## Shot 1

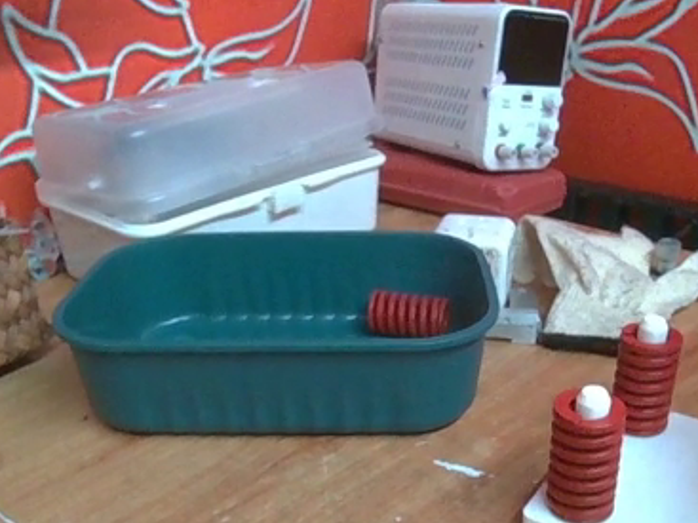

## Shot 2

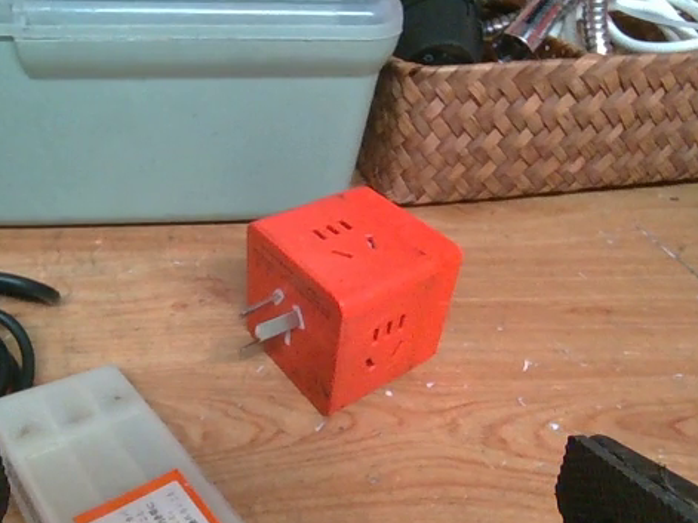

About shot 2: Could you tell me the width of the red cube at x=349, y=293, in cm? 8.0 centimetres
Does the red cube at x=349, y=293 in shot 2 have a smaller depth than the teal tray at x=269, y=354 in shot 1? Yes
